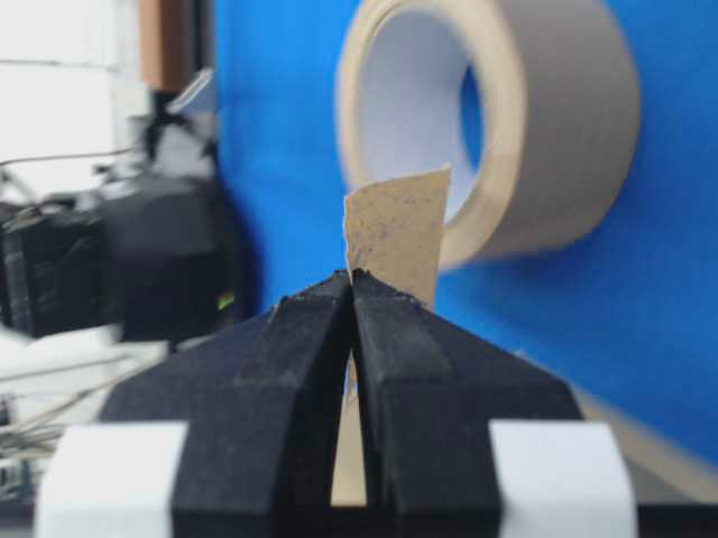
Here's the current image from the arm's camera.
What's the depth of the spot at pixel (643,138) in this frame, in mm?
201 mm
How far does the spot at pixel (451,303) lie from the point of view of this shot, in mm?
286 mm
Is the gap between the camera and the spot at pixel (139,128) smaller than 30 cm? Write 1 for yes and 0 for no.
0
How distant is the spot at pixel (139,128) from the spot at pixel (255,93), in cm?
19.4 cm
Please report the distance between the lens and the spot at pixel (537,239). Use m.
0.214 m
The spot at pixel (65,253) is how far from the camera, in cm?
45.6 cm
